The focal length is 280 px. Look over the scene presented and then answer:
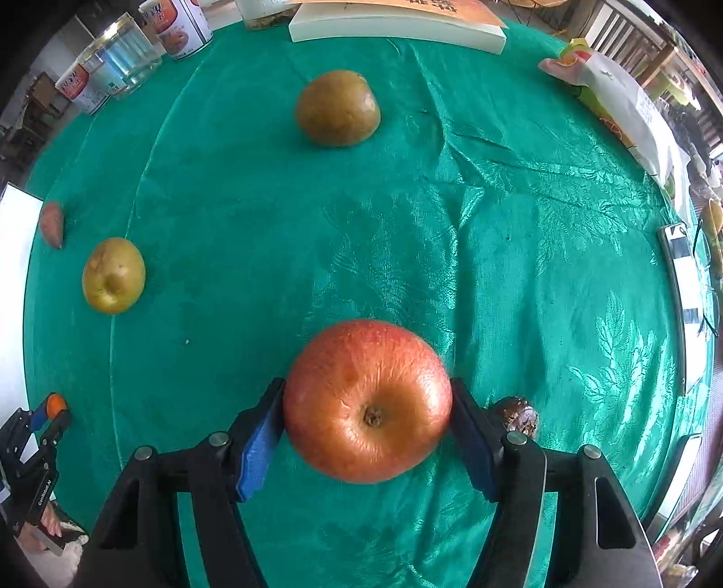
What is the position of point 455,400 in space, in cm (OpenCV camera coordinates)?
(3.5, 3.5, 10.1)

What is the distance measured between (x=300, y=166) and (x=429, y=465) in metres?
0.187

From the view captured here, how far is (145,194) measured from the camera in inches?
6.14

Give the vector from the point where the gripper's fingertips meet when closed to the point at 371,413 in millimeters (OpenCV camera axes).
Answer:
(1, -1, -37)

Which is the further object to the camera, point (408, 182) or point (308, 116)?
point (408, 182)

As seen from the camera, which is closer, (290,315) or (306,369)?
(306,369)

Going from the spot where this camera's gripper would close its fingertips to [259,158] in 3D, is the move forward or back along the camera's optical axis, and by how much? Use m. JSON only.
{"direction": "forward", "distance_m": 0.024}

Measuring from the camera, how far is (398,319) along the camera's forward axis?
140mm

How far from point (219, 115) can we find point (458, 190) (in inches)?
7.58

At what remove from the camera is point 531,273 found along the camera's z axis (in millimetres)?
139

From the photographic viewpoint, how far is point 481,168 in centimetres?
14.6

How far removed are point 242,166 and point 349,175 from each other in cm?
7.3

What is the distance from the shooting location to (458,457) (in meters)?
0.131

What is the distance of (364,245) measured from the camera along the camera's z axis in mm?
144

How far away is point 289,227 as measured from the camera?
0.481 feet

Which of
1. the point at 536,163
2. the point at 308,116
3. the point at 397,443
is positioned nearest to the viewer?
the point at 397,443

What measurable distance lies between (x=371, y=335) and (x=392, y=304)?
4.6 cm

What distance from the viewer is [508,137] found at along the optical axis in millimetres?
148

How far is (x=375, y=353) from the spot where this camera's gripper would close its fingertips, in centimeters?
4.2

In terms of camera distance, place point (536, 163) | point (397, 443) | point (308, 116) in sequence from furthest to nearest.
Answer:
point (536, 163)
point (308, 116)
point (397, 443)

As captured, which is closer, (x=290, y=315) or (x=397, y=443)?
(x=397, y=443)

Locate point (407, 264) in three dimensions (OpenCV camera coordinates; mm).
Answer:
(22, -24, 142)

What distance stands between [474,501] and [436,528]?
2.9 cm

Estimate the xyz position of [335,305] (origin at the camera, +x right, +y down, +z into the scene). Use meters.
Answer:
(-0.015, -0.003, 0.141)

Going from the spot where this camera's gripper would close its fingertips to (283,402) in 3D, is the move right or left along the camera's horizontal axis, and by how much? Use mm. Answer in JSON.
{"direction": "left", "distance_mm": 33}

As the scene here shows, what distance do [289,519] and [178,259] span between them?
17.7 centimetres

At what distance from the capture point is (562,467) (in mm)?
60
